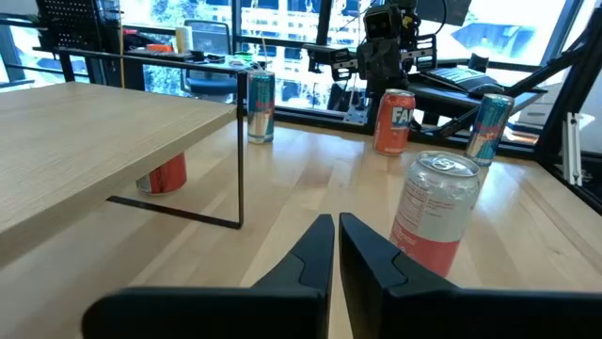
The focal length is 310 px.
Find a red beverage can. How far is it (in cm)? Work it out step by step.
Location: (398, 102)
Edge pixels: (386, 155), (401, 89)
Apparent size = √((401 - 386)² + (155 - 89)²) = 68 px
Actual size ≈ 12.7 cm
Depth = focal length × actual size / apparent size = 310 × 12.7 / 68 = 57.9 cm
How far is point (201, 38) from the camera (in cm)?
307.2
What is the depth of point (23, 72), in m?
3.246
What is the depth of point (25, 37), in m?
3.126
